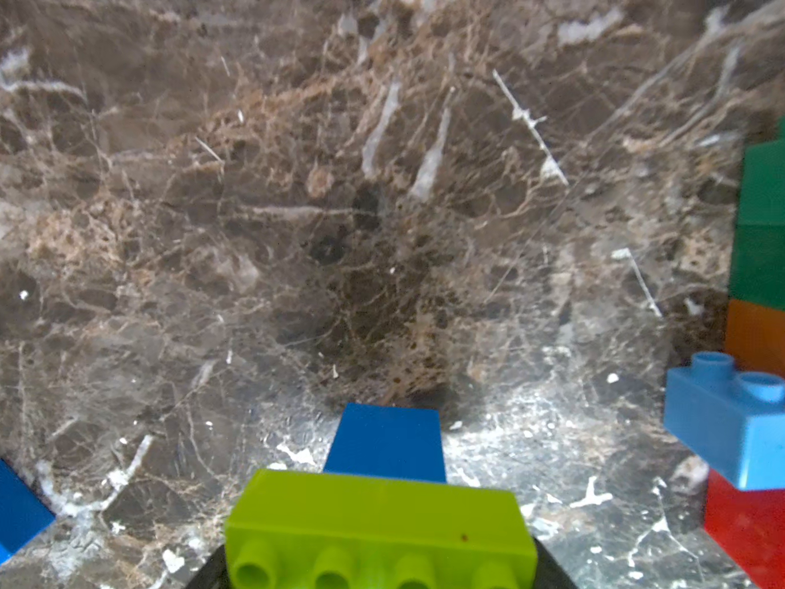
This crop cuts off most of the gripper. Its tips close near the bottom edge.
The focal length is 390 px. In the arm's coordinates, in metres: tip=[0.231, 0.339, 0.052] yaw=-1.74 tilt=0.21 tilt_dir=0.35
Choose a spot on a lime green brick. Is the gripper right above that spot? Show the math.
Lime green brick: at (381, 570)
Where the gripper would land: (380, 561)
Offset right in the picture: about 0.002 m
Offset up in the picture: about 0.011 m, ignoring height (the point only appears below the landing spot because of the viewpoint)
Picture right, in the arm's axes = (cos(yaw), sin(yaw)) = (cos(-1.74), sin(-1.74)) = (-0.168, -0.986)
Picture up, in the arm's axes = (-sin(yaw), cos(yaw)) = (0.986, -0.168)
Move = offset right * picture right + offset up * picture up = 0.002 * (-0.168, -0.986) + 0.011 * (0.986, -0.168) = (0.011, -0.004) m
New position = tip + move = (0.231, 0.339) + (0.011, -0.004) = (0.242, 0.335) m
Distance to move = sqrt(0.011^2 + (-0.004)^2) = 0.012 m
Lined up (within 0.02 m)? 0.012 < 0.02, so yes
